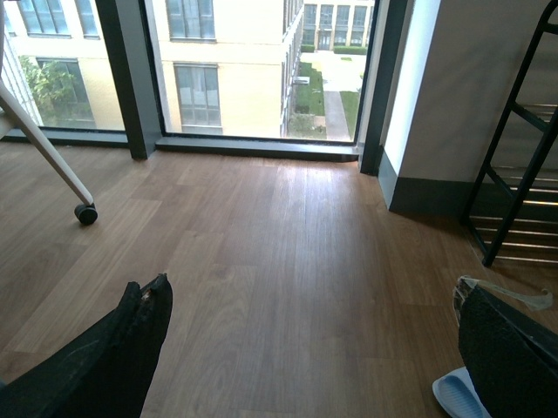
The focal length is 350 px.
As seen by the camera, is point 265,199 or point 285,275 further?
point 265,199

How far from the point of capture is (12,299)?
741mm

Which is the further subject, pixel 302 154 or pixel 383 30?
pixel 302 154

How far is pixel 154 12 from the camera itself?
50.09 inches

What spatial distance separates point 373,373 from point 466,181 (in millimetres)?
613

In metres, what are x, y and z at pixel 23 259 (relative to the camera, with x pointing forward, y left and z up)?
(0.847, 0.625, -0.114)

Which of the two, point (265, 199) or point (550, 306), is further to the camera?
point (265, 199)

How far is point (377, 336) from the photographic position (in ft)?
2.19

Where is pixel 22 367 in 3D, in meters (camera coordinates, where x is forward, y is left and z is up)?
(0.607, 0.451, -0.272)

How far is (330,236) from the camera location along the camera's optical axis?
36.58 inches

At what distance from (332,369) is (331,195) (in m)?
0.61

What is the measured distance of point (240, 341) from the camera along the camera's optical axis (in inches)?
25.90

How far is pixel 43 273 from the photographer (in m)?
0.81

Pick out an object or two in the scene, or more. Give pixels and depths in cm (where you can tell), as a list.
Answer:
- window (253,61)
- white castor leg (84,212): 97.1 cm

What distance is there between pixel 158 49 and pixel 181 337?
1.13 metres

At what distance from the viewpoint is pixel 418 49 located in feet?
2.82

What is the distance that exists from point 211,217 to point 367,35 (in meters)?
0.85

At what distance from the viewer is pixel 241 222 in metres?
0.99
